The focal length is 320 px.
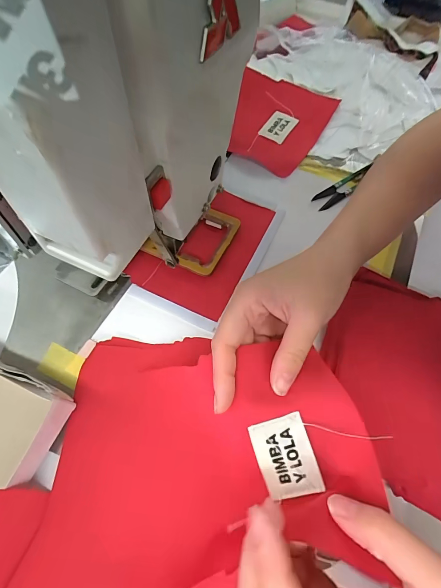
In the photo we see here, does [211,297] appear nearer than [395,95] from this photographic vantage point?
Yes

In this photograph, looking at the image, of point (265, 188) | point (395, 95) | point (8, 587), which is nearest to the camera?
point (8, 587)

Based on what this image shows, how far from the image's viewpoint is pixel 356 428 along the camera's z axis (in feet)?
0.645

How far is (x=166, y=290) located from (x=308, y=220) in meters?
0.179

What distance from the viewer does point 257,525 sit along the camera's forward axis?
13.2 centimetres

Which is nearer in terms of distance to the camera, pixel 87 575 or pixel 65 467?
pixel 87 575

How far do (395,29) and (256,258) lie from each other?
0.690 m

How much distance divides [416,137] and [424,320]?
0.173 m

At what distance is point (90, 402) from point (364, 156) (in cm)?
42.1

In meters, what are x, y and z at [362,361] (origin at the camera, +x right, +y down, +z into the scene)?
(0.118, 0.056, 0.264)

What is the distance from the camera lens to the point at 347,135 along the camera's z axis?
41.2 cm

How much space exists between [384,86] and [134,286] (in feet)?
1.490

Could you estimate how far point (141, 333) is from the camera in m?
0.280

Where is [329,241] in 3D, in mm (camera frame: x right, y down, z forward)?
(81, -39, 236)

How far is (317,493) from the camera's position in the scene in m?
0.195

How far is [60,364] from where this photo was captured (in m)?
0.261

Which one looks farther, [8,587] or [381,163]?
[381,163]

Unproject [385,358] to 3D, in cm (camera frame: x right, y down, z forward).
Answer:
(13.9, 5.5, 26.7)

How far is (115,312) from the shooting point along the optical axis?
11.39 inches

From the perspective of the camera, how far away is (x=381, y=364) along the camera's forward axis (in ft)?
0.866

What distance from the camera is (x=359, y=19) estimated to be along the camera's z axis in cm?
67.6

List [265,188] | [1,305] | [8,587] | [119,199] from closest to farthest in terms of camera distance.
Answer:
[119,199], [8,587], [1,305], [265,188]

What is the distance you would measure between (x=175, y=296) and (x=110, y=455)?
0.138 metres
